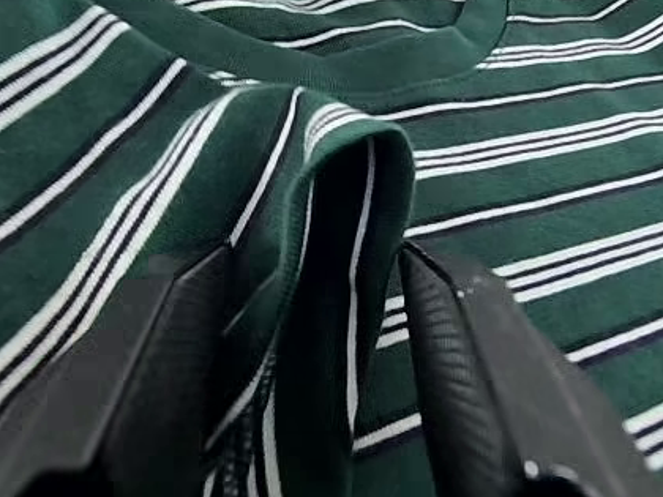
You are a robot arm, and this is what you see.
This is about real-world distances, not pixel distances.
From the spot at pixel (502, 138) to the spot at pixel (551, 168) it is 0.6 inches.
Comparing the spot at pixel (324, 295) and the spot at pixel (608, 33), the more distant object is the spot at pixel (608, 33).
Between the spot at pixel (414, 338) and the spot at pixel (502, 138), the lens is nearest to the spot at pixel (414, 338).
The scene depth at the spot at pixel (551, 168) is 5.3 inches.
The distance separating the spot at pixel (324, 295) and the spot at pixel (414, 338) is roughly 0.7 inches.
